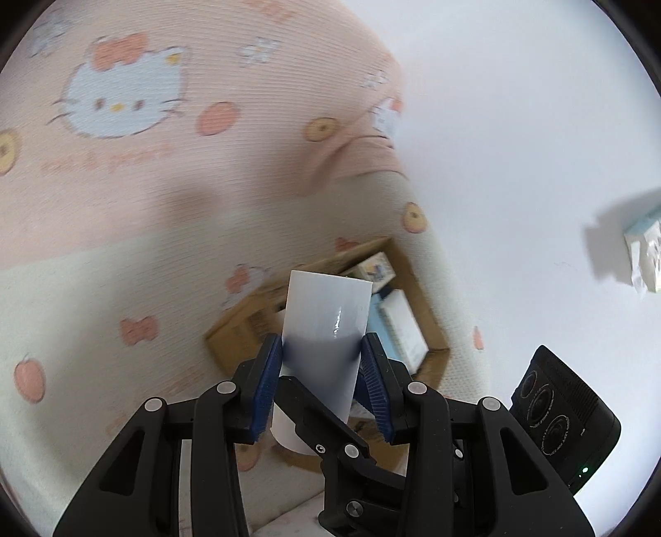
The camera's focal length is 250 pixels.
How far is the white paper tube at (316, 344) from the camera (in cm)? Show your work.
Physical span ≈ 3.7 cm
Opposite edges: (282, 339), (359, 352)
Span in pixels = √((359 − 282)² + (352 − 339)²) = 78 px
Distance = focal length × physical span / span in pixels = 250 × 3.7 / 78 = 11.9 cm
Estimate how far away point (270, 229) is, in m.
0.465
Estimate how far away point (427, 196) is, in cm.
46.7
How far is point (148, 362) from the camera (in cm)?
24.7
